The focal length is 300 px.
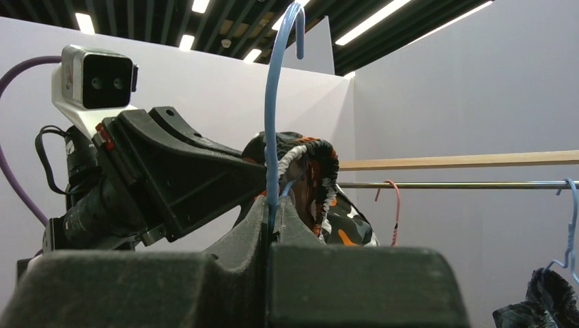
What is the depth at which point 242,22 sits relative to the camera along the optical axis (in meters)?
2.806

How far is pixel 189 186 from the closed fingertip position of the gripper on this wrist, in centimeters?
8.9

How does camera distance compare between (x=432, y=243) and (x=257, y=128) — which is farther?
(x=257, y=128)

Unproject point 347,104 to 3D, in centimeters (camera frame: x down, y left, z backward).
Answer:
(-22.4, -20.4, -105.5)

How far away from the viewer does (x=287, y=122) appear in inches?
37.31

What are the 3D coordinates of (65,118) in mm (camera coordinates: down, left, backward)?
(-112, 520, -677)

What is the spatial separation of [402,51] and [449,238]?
557 millimetres

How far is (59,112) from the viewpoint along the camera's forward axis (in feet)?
2.207

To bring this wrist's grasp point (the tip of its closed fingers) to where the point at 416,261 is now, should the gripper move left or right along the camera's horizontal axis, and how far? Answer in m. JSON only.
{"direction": "right", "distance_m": 0.022}

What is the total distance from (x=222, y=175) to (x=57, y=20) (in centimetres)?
343.3

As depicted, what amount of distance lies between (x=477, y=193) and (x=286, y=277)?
798 millimetres

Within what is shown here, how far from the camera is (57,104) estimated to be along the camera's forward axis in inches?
9.08

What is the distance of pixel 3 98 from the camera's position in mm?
628

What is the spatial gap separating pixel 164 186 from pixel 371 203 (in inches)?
34.13

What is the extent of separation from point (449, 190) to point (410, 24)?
104.21 inches

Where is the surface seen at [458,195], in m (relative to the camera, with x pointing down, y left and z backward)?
(0.071, -0.419, -0.731)

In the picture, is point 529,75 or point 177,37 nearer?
point 529,75

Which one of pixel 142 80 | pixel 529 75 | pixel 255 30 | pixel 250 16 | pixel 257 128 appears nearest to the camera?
pixel 529 75

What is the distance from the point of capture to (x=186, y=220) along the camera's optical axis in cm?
21.4

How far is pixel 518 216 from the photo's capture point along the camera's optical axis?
61.9cm

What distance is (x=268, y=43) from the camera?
126.66 inches

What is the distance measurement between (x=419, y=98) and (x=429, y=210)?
31.6cm

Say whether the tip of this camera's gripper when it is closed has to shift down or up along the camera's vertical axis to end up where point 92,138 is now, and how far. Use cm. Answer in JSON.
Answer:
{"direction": "up", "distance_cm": 3.8}

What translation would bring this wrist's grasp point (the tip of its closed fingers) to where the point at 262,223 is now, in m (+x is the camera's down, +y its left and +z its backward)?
(0.002, 0.002, 0.047)

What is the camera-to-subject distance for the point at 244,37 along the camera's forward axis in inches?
120.06

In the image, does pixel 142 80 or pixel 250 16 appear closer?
pixel 142 80

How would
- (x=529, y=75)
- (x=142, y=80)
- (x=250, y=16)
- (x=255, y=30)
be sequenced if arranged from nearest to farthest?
(x=529, y=75), (x=142, y=80), (x=250, y=16), (x=255, y=30)
